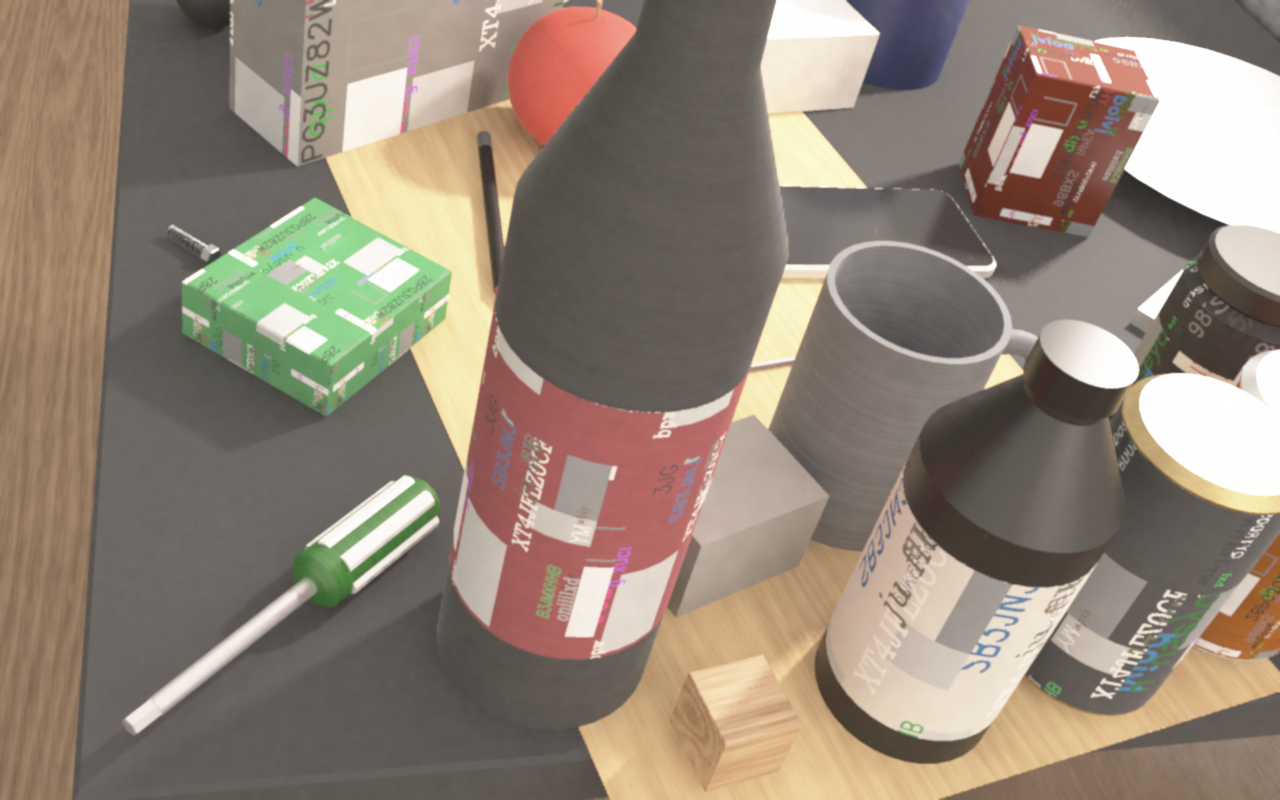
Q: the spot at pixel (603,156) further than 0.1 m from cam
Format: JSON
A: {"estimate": true}
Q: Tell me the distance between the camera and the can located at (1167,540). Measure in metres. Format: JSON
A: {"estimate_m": 0.458}
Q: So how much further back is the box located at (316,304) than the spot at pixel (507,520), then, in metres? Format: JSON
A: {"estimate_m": 0.149}
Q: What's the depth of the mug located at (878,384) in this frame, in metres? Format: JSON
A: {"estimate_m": 0.504}
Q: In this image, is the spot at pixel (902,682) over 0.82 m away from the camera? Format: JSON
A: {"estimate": false}
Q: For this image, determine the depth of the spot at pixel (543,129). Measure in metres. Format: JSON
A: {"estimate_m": 0.699}
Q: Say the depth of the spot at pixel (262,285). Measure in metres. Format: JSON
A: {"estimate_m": 0.560}
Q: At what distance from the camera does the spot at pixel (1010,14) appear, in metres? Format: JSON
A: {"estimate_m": 0.988}
